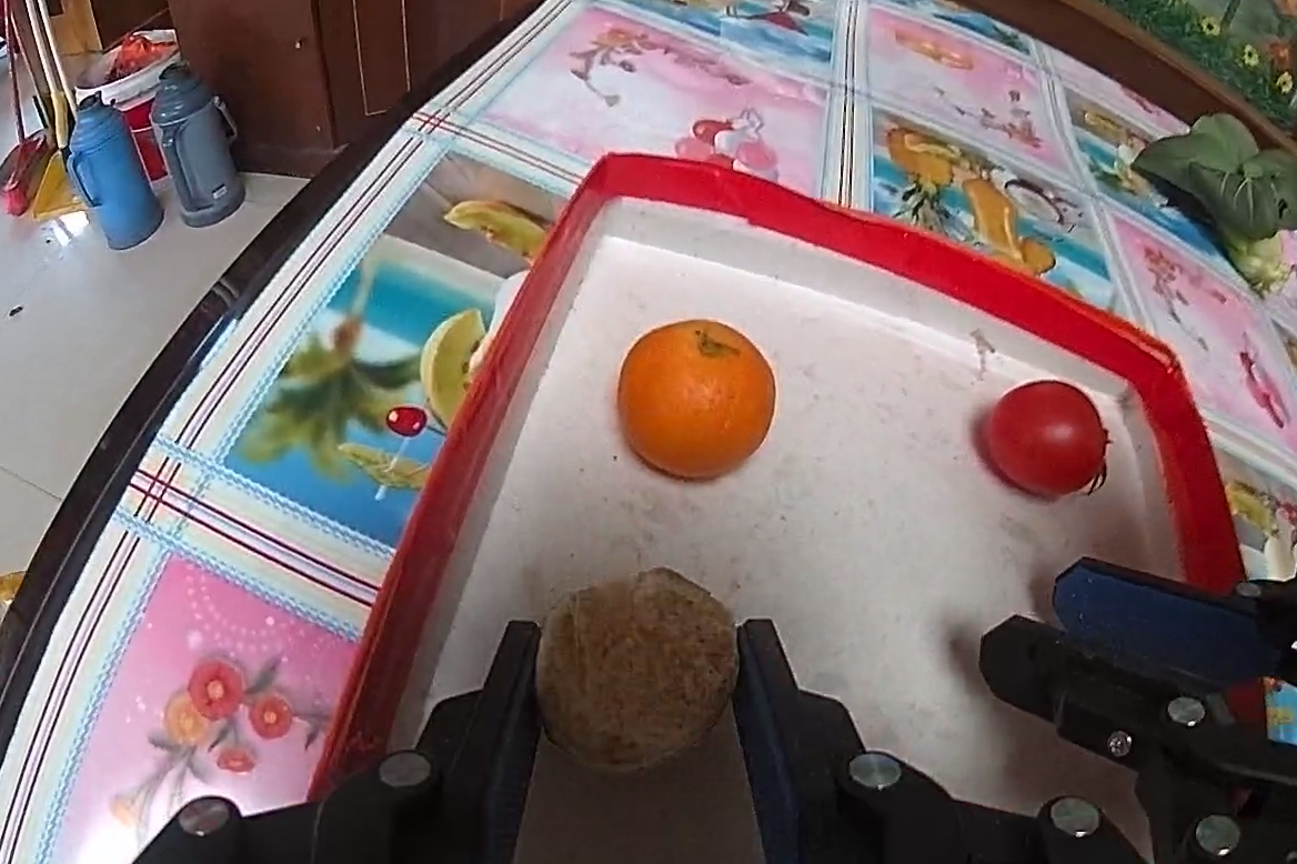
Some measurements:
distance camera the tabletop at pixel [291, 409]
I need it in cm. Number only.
14.4
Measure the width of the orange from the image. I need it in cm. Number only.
3.4
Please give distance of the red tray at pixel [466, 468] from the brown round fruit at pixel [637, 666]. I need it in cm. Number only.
5.4
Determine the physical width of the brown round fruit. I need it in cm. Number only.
3.1
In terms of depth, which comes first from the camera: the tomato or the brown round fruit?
brown round fruit
